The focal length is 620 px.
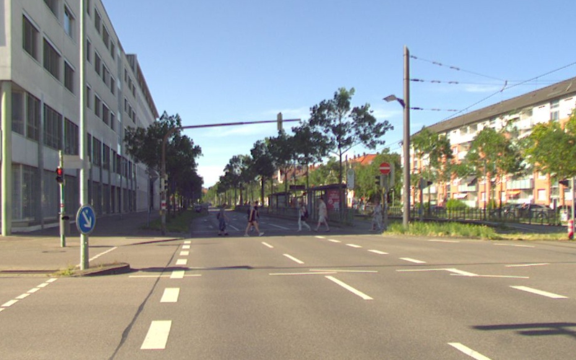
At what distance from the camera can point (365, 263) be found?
52.4ft

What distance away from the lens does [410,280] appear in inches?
475

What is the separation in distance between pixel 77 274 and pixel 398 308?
6808mm

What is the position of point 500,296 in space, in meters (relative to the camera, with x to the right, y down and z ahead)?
(3.27, 1.78, 10.15)

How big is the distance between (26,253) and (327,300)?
47.2 feet

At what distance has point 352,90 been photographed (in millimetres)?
42943

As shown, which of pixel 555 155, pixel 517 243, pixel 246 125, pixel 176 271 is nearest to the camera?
pixel 176 271

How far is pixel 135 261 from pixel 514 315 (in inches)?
417

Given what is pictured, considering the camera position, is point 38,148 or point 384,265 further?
point 38,148

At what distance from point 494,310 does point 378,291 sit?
2271 mm

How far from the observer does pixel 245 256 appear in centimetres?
1816

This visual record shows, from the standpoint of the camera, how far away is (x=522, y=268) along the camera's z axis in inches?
576

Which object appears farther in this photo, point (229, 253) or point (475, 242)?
point (475, 242)

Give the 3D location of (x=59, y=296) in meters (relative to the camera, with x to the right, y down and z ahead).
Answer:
(-3.71, 1.84, 9.60)

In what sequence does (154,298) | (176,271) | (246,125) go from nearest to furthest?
(154,298) → (176,271) → (246,125)

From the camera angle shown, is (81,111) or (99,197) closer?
(81,111)

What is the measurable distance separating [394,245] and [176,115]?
22140 mm

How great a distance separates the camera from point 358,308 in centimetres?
900

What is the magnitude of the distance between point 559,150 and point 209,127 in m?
39.2

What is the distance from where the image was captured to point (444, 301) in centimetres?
968

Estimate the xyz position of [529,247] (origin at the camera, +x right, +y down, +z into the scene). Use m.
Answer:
(8.14, 2.26, 22.40)

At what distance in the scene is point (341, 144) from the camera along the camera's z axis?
4152cm

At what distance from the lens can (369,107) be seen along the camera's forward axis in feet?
141
